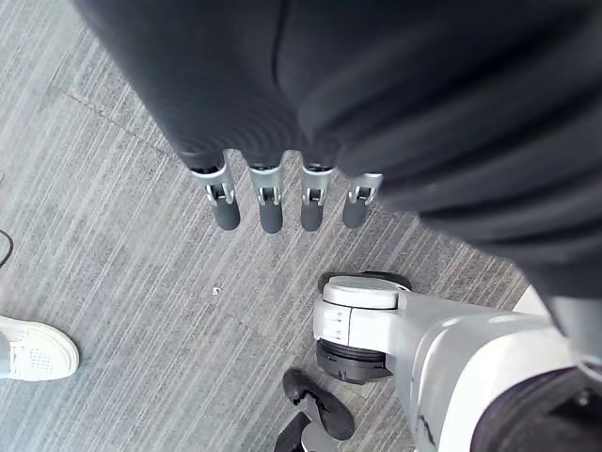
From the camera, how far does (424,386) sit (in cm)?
18.3

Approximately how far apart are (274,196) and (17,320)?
69.0 centimetres

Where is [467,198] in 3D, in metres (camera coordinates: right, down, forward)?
(0.045, -0.010, 0.082)

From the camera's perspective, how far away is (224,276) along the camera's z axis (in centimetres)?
57.2

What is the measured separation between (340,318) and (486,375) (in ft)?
0.60

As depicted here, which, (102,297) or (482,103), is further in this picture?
(102,297)

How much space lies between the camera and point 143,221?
1.837 feet

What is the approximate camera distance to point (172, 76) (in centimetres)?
6.3

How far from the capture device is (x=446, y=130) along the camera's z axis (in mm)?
72

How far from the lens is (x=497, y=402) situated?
0.436ft

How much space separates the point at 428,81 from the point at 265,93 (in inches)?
1.43

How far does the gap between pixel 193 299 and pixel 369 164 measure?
576 mm

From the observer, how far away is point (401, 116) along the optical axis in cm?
6.5

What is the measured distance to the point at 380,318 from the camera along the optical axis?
12.12 inches

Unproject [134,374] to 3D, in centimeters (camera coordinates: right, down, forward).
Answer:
(-36.6, 28.8, 58.9)

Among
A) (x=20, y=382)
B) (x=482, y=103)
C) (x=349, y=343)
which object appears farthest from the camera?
(x=20, y=382)

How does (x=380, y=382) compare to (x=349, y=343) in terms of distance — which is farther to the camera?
(x=380, y=382)

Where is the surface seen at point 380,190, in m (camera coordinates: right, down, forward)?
(0.025, -0.016, 0.101)

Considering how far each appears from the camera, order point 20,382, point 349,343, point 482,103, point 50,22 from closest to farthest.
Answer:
1. point 482,103
2. point 349,343
3. point 50,22
4. point 20,382

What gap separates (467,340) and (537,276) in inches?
3.57

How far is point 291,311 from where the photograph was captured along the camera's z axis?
0.58 meters

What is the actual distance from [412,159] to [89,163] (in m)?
0.66
